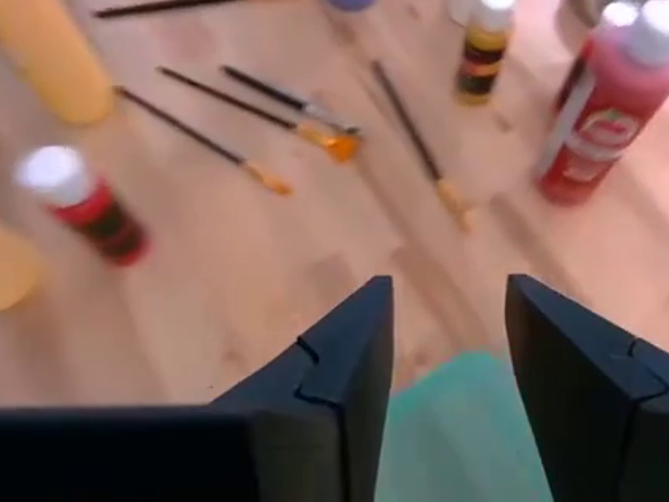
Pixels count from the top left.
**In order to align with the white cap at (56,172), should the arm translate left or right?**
Left.

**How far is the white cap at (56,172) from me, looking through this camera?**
26.3 cm.

